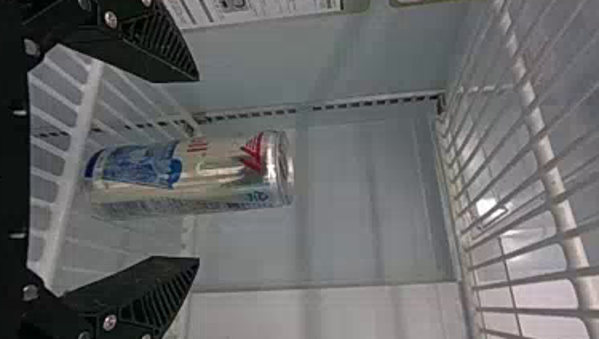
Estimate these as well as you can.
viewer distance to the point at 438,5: 10.0 inches.
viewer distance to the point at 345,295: 13.0 inches.
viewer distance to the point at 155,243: 14.5 inches.
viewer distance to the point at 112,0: 5.0 inches.
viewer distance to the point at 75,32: 4.7 inches.
